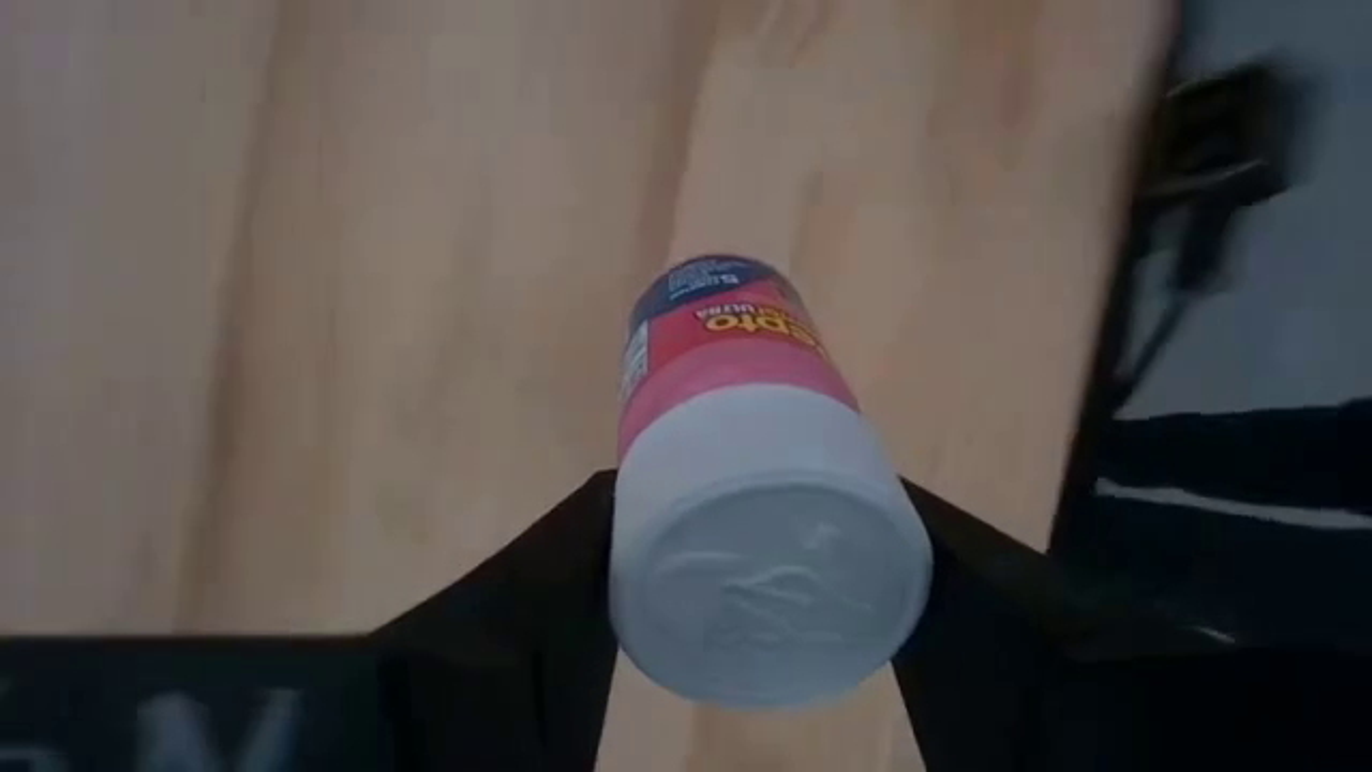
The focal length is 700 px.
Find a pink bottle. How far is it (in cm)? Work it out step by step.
Location: (738, 464)
Opposite edges: (617, 474), (906, 491)
Span in pixels = √((906 - 617)² + (491 - 474)²) = 289 px
Actual span ≈ 3.5 cm
Distance = focal length × actual span / span in pixels = 700 × 3.5 / 289 = 8.5 cm
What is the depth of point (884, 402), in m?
0.29
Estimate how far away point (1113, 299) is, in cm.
31.2
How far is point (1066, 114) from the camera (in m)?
0.30
